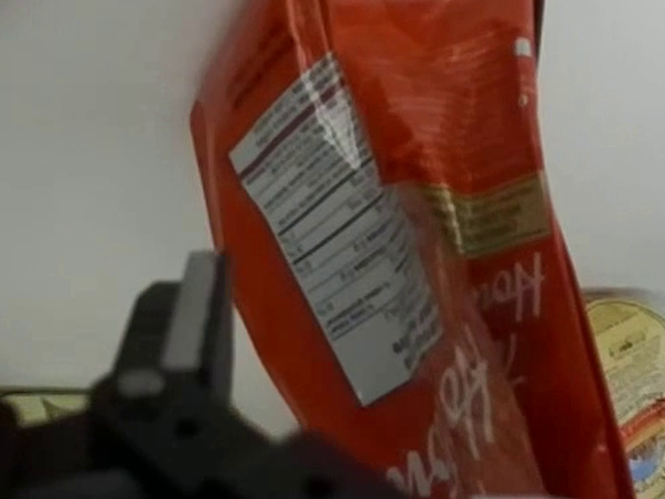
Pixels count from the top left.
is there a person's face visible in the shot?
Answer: no, there's no face visible.
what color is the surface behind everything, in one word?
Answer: white
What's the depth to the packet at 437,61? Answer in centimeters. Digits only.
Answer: 21.9
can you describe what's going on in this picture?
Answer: a shiny red-orange bag with a white printed nutrition label and white script lettering fills much of the view, tilted at an angle. a dark, blurry gripper part is in the lower left. parts of yellowish items with printed labels peek in at the left and right edges against a pale background.
